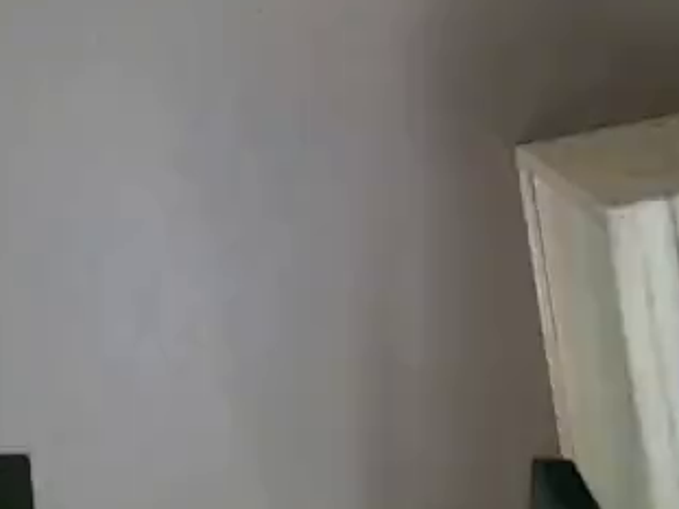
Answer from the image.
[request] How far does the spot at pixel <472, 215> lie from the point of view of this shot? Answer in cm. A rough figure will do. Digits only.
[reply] 58
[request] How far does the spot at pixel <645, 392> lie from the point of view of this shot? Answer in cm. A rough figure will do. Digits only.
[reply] 40
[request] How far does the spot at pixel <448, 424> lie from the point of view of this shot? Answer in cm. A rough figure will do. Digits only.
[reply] 61
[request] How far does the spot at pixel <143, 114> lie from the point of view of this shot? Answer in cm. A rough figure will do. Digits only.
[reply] 56
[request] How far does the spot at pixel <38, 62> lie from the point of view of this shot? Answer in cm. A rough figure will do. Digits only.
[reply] 55
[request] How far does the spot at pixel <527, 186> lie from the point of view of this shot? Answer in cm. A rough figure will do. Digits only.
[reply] 56
